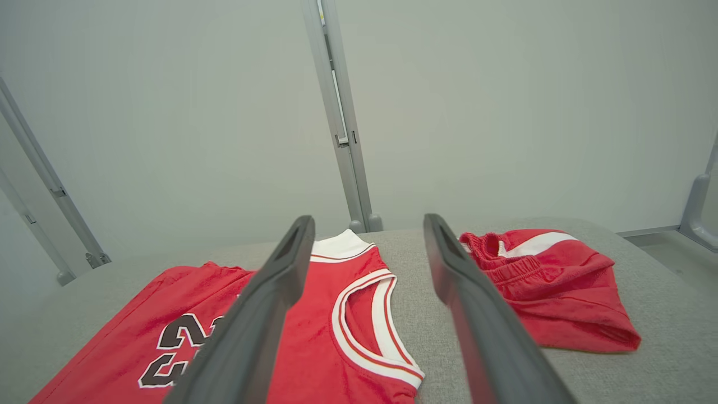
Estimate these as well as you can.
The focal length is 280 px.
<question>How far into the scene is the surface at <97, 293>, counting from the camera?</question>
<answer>around 0.468 meters</answer>
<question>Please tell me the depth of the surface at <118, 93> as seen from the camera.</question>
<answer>around 0.720 meters</answer>
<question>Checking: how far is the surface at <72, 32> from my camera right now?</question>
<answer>around 0.663 meters</answer>
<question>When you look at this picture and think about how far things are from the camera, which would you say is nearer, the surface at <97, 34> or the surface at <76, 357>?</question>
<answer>the surface at <76, 357></answer>
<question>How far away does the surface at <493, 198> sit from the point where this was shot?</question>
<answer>around 0.774 meters</answer>
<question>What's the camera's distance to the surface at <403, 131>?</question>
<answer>around 0.719 meters</answer>
